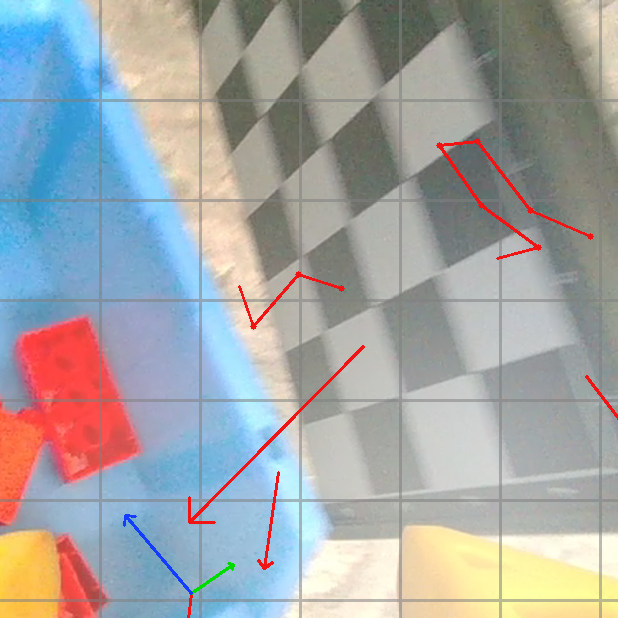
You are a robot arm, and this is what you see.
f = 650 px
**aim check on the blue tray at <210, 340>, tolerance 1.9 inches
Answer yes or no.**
Yes.

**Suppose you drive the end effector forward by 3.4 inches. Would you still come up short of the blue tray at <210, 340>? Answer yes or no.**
Yes.

